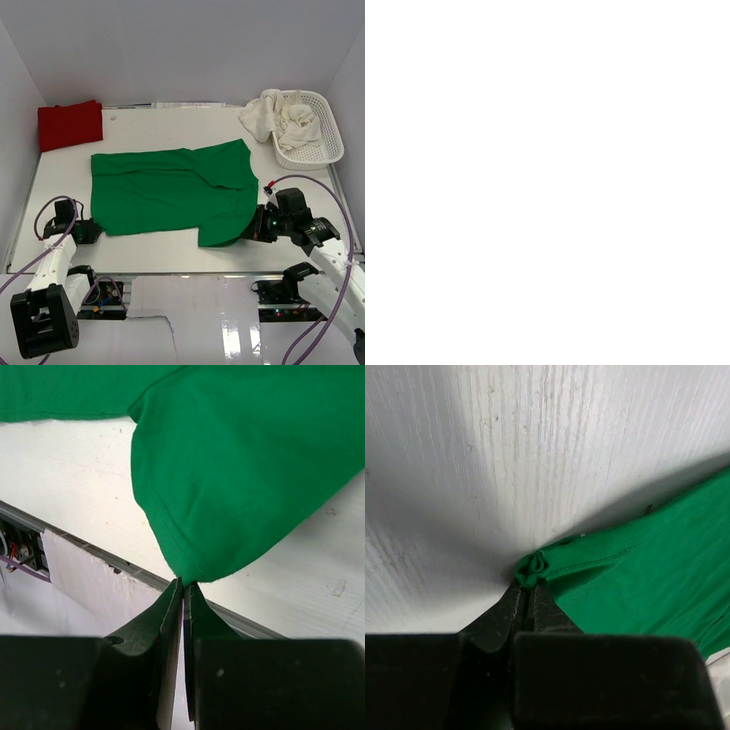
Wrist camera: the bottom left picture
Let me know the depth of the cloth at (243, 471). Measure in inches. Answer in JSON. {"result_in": 7.5}
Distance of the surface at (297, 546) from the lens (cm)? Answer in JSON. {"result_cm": 19.8}
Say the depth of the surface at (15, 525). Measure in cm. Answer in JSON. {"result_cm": 47.9}
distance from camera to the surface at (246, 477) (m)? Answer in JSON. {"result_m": 0.189}
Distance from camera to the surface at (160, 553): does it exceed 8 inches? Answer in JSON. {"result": true}
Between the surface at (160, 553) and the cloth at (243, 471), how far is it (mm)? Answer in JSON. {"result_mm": 129}
